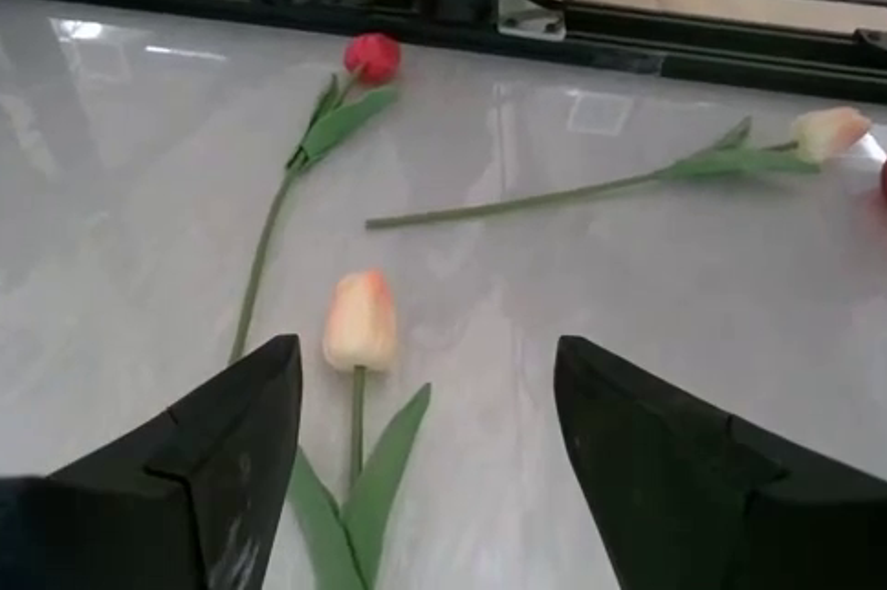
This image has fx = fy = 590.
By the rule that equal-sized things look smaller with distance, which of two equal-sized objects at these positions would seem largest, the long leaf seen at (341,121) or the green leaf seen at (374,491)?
the green leaf

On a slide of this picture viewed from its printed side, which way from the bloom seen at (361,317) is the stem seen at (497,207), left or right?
right

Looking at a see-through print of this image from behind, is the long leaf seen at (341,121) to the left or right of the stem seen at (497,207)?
right

